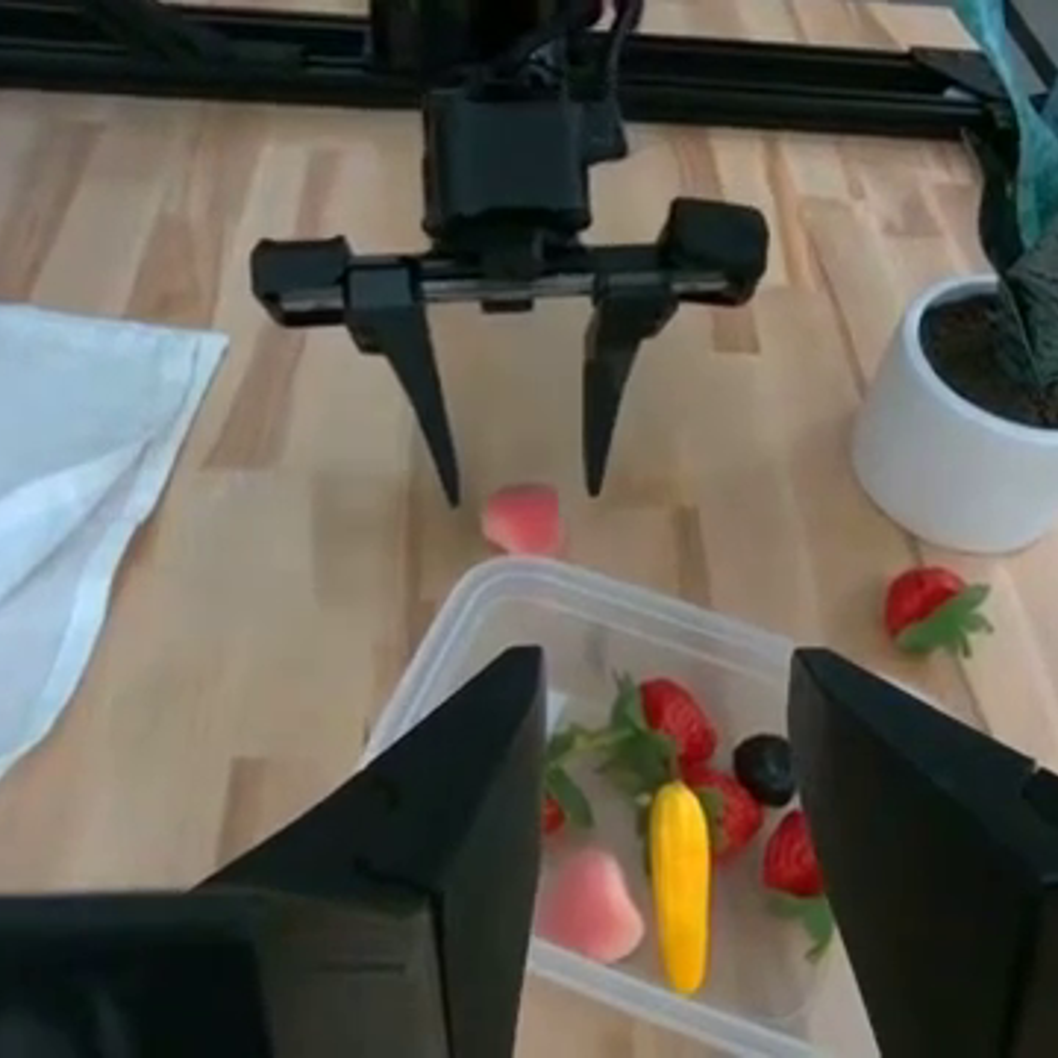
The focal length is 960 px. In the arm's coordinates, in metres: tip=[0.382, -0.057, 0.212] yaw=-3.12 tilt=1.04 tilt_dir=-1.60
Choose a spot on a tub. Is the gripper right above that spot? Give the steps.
Tub: pixel (624, 841)
Going straight down, the gripper lands at: (570, 1056)
Offset right in the picture: about 0.016 m
Offset up in the picture: about 0.064 m
Picture right, in the arm's axes = (cos(yaw), sin(yaw)) = (cos(-3.12), sin(-3.12)) = (-1.000, -0.022)
Picture up, in the arm's axes = (-sin(yaw), cos(yaw)) = (0.022, -1.000)
Move = offset right * picture right + offset up * picture up = 0.016 * (-1.000, -0.022) + 0.064 * (0.022, -1.000) = (-0.015, -0.064) m
Target = tip + move = (0.382, -0.057) + (-0.015, -0.064) = (0.367, -0.121) m
Length of the move = sqrt((-0.015)^2 + (-0.064)^2) = 0.066 m
Lined up (within 0.02 m)? 0.066 >= 0.02, so no
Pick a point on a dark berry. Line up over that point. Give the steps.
Dark berry: pixel (762, 768)
Going straight down, the gripper lands at: (570, 1056)
Offset right in the picture: about 0.062 m
Offset up in the picture: about 0.085 m
Picture right, in the arm's axes = (cos(yaw), sin(yaw)) = (cos(-3.12), sin(-3.12)) = (-1.000, -0.022)
Picture up, in the arm's axes = (-sin(yaw), cos(yaw)) = (0.022, -1.000)
Move = offset right * picture right + offset up * picture up = 0.062 * (-1.000, -0.022) + 0.085 * (0.022, -1.000) = (-0.060, -0.086) m
Target = tip + move = (0.382, -0.057) + (-0.060, -0.086) = (0.322, -0.143) m
Length of the move = sqrt((-0.060)^2 + (-0.086)^2) = 0.105 m
Lined up before the move (within 0.02 m)? 0.105 >= 0.02, so no
